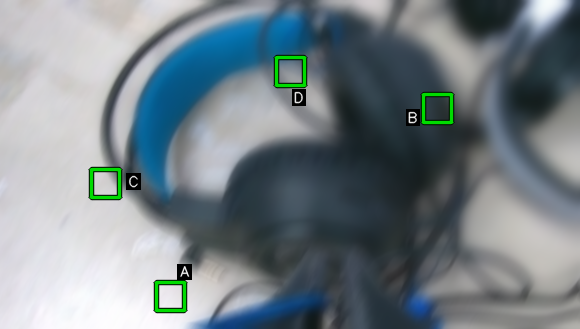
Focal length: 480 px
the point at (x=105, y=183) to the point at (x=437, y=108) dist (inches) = 9.0
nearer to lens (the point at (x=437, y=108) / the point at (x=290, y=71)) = point at (x=437, y=108)
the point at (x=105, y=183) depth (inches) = 13.5
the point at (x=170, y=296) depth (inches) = 12.0
